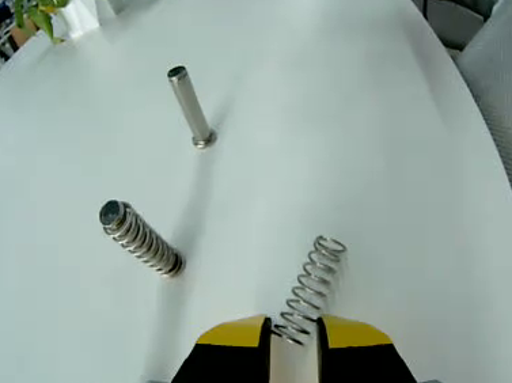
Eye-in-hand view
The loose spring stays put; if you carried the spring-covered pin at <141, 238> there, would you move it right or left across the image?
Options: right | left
right
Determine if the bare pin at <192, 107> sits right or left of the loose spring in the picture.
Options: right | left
left
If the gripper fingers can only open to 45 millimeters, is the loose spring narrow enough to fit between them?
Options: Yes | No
Yes
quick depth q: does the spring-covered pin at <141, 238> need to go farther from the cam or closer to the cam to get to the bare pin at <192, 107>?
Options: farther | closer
farther
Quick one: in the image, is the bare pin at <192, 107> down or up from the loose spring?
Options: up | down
up
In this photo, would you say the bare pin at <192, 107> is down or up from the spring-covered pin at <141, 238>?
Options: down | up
up
